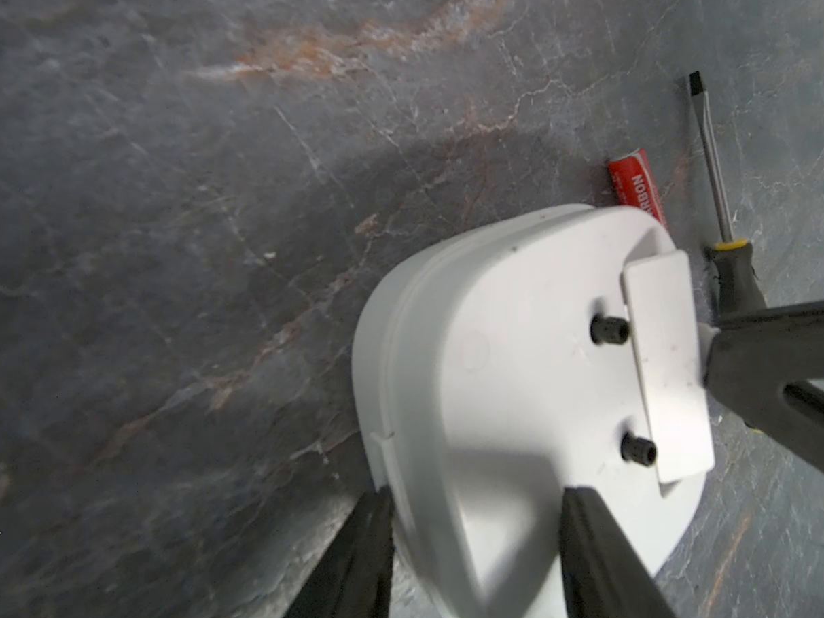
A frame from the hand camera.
What's the distance between the gripper's fingertips and the red battery? Measure in cm. Leave out the unit.
12.3
How far does the hand have to reach forward to get level with the screwdriver? Measure in cm. Leave out the unit.
12.1
If I wanted my jaws lined up with the screwdriver, how far would I slide sideways? Measure in cm.
right by 11.7
